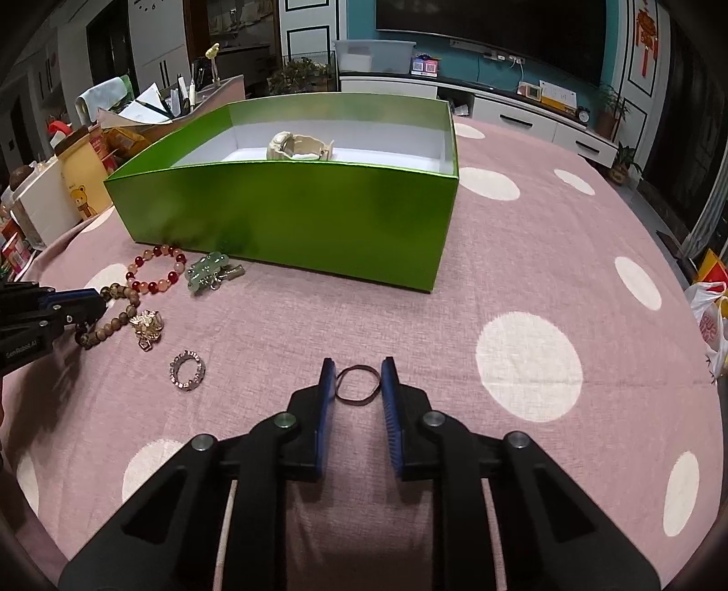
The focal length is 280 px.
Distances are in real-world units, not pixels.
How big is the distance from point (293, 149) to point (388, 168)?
0.206m

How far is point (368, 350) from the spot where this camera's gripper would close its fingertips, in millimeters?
14

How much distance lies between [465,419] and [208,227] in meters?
0.190

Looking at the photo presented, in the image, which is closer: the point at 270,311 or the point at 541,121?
the point at 270,311

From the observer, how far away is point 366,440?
0.111m

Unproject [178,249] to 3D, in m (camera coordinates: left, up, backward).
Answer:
(0.145, 0.037, -0.188)

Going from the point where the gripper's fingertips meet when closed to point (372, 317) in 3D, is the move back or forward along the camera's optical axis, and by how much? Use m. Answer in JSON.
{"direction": "forward", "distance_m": 0.024}

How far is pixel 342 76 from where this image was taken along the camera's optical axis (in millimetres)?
1349

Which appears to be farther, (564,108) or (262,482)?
(564,108)

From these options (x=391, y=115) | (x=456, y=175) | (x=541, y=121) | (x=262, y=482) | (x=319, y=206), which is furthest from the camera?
(x=541, y=121)

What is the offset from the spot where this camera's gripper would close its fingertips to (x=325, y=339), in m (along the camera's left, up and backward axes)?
(0.019, 0.013, -0.015)

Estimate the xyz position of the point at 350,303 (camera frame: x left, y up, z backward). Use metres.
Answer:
(0.005, -0.005, -0.159)

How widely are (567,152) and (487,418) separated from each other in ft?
1.838

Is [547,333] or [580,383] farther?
[547,333]

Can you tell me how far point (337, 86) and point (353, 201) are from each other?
186.8 cm

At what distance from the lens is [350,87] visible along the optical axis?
1.402m

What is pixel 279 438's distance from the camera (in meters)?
0.066

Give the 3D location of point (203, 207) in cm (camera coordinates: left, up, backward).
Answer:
(9.8, 5.6, -15.1)

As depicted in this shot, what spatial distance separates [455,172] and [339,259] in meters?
0.081

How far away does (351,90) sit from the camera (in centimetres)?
141.6

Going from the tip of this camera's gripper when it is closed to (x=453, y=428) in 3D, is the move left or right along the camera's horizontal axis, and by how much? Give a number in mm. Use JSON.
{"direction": "right", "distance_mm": 25}

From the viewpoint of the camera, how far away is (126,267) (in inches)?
7.30

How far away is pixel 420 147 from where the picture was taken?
27.8 cm

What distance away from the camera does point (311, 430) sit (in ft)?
0.232

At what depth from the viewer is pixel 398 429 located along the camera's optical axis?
73 mm

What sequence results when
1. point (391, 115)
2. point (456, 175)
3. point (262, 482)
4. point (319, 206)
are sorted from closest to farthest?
1. point (262, 482)
2. point (456, 175)
3. point (319, 206)
4. point (391, 115)

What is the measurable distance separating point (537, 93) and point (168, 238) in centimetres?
225.7
